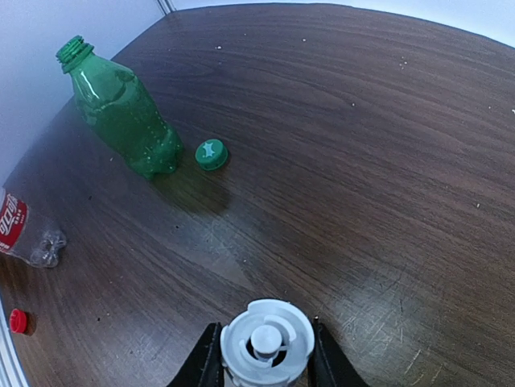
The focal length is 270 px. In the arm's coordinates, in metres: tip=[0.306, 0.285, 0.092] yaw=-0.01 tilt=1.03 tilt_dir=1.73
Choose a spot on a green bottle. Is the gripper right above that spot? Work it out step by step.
Green bottle: pixel (113, 101)
Spot straight below the gripper: (265, 338)
Gap right in the image ≈ -0.113 m
Gap up in the image ≈ 0.159 m
Image right, in the arm's axes = (cos(yaw), sin(yaw)) = (cos(-0.01), sin(-0.01)) = (1.000, -0.010)
Image up, in the arm's axes = (-sin(yaw), cos(yaw)) = (0.010, 1.000)
Move = gap right · image right + gap up · image up = -0.113 · (1.000, -0.010) + 0.159 · (0.010, 1.000) = (-0.111, 0.160) m
New position = tip + move = (0.306, 0.285) + (-0.111, 0.160) = (0.195, 0.445) m
Length of the move = √((-0.111)² + 0.160²) = 0.195 m
Lined up (within 0.02 m)? 0.195 ≥ 0.02, so no
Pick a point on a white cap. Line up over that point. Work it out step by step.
White cap: pixel (267, 343)
Spot straight below the gripper: (265, 338)
Gap right in the image ≈ 0.005 m
Gap up in the image ≈ -0.003 m
Image right, in the arm's axes = (cos(yaw), sin(yaw)) = (cos(-0.01), sin(-0.01)) = (1.000, -0.010)
Image up, in the arm's axes = (-sin(yaw), cos(yaw)) = (0.010, 1.000)
Move = gap right · image right + gap up · image up = 0.005 · (1.000, -0.010) + (-0.003) · (0.010, 1.000) = (0.005, -0.003) m
New position = tip + move = (0.306, 0.285) + (0.005, -0.003) = (0.311, 0.282) m
Length of the move = √(0.005² + (-0.003)²) = 0.006 m
Lined up before the move (within 0.02 m)? 0.006 < 0.02, so yes
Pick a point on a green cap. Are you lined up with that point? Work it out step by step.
Green cap: pixel (212, 153)
Spot straight below the gripper: (265, 338)
Gap right in the image ≈ -0.067 m
Gap up in the image ≈ 0.162 m
Image right, in the arm's axes = (cos(yaw), sin(yaw)) = (cos(-0.01), sin(-0.01)) = (1.000, -0.010)
Image up, in the arm's axes = (-sin(yaw), cos(yaw)) = (0.010, 1.000)
Move = gap right · image right + gap up · image up = -0.067 · (1.000, -0.010) + 0.162 · (0.010, 1.000) = (-0.065, 0.163) m
New position = tip + move = (0.306, 0.285) + (-0.065, 0.163) = (0.241, 0.448) m
Length of the move = √((-0.065)² + 0.163²) = 0.175 m
Lined up (within 0.02 m)? 0.175 ≥ 0.02, so no
